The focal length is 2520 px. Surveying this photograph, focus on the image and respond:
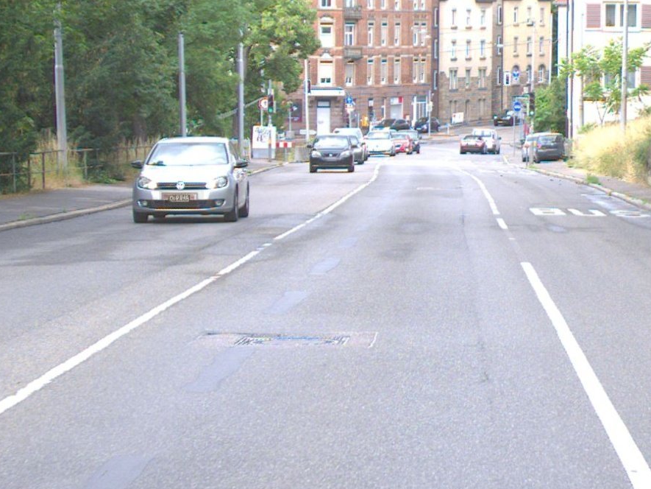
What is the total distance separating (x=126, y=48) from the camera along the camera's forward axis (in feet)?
222

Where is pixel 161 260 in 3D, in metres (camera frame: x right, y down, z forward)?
(-1.91, 0.19, 29.58)

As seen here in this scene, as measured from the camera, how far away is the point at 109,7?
215 feet

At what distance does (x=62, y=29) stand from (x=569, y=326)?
34.9 m

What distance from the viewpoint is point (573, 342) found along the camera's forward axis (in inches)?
709

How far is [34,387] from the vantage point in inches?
587

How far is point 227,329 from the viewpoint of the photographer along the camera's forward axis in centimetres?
1903

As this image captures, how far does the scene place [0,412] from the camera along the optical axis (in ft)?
43.9

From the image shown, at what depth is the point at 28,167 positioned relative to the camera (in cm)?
5420

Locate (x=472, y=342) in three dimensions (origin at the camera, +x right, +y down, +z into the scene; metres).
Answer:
(1.04, 0.69, 17.86)

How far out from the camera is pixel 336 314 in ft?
67.6

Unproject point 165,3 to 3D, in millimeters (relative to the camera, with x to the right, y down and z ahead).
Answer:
(-4380, -6546, 68997)

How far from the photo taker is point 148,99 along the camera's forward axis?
7161 cm
